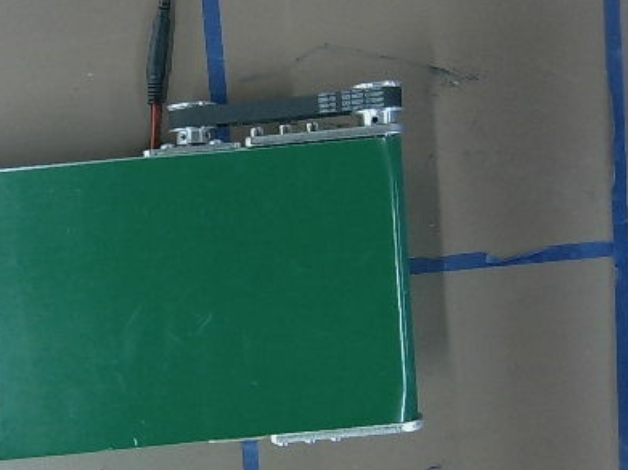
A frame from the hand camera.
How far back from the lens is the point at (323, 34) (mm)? 444mm.
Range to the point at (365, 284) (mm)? 392mm.
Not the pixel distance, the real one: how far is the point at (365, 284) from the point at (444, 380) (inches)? 4.4in.
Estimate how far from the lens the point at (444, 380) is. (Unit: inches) 18.4in.
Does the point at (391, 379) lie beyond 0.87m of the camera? Nope.
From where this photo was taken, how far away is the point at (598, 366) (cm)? 47.9cm.
